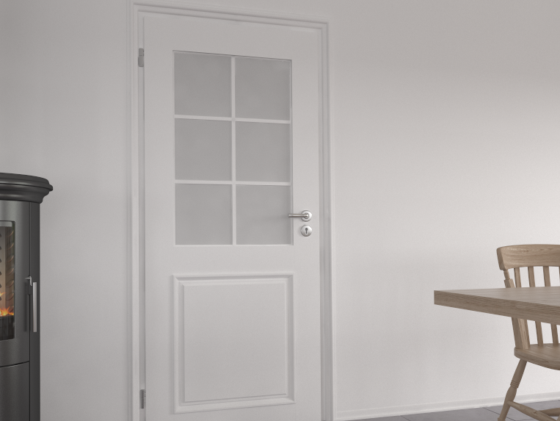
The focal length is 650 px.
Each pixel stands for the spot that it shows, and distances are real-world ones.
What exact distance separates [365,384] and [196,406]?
2.91 ft

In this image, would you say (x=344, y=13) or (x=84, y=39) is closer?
(x=84, y=39)

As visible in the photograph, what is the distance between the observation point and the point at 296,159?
131 inches

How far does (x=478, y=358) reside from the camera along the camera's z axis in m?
3.57

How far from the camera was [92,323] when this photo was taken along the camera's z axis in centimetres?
300

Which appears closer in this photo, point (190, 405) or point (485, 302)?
point (485, 302)

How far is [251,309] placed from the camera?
322 cm

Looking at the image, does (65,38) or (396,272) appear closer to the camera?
(65,38)

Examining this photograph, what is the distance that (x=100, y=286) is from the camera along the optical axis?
119 inches

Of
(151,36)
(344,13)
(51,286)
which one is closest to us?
(51,286)

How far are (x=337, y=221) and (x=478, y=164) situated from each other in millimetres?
914

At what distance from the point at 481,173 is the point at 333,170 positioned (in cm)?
89

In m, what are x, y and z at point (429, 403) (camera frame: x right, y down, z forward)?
(0.81, 1.04, 3.47)

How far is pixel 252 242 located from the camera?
3263 mm

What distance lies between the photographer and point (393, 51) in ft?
11.5

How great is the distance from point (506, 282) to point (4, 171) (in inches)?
89.3

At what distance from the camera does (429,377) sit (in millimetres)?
3479

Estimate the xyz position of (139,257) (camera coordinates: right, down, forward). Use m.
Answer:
(-0.67, 0.22, 3.10)

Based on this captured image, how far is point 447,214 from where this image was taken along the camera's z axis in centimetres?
356

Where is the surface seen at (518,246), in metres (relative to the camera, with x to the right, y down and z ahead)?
(1.07, 0.16, 2.89)

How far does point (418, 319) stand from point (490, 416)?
0.62 m

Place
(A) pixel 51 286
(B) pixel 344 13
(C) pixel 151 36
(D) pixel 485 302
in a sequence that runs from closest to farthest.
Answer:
(D) pixel 485 302, (A) pixel 51 286, (C) pixel 151 36, (B) pixel 344 13

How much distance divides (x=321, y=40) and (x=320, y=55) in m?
0.08
